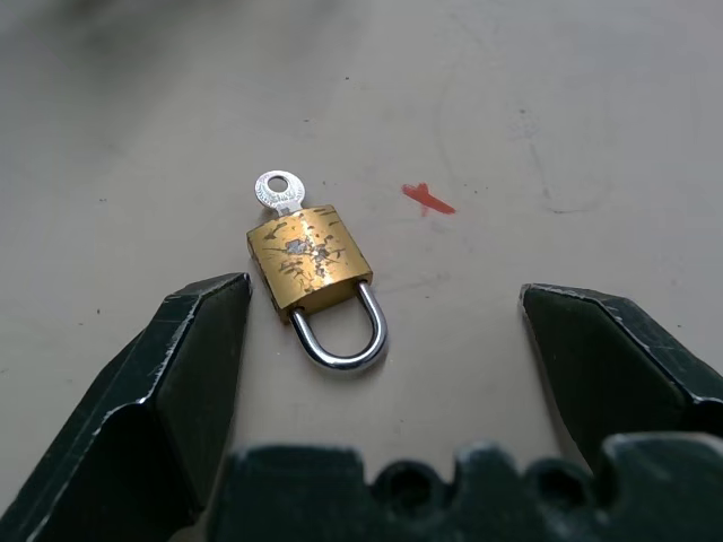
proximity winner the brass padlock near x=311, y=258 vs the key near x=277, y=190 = the brass padlock
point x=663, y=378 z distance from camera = 6cm
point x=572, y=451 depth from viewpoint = 9cm
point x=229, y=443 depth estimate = 9cm
